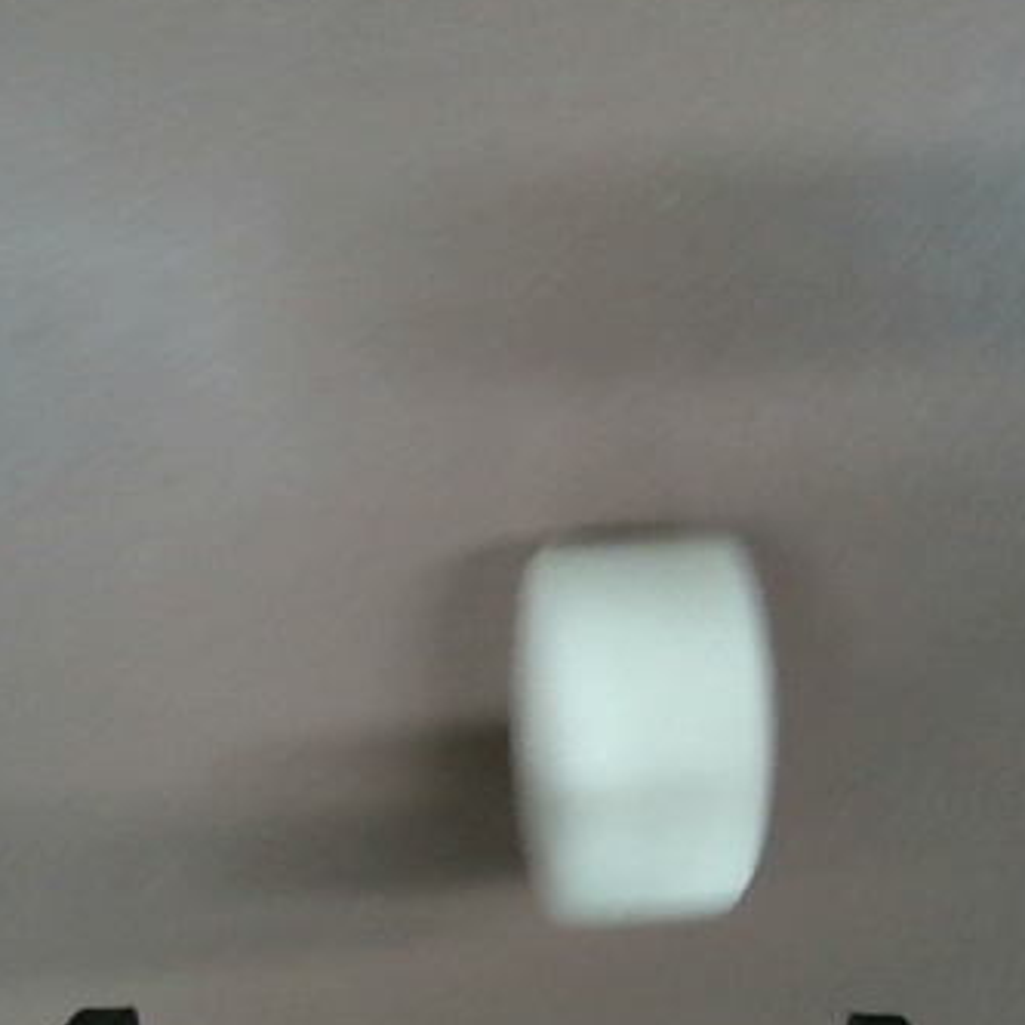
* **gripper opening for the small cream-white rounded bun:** 4 cm
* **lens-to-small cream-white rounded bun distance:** 17 cm
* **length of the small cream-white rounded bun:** 6 cm
